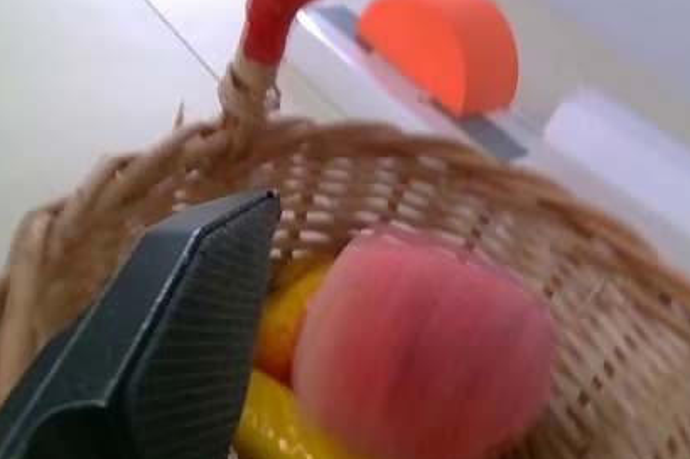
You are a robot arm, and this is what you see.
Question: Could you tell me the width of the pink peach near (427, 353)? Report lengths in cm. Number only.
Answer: 7.1

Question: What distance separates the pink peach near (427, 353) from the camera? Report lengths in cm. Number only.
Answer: 17.3

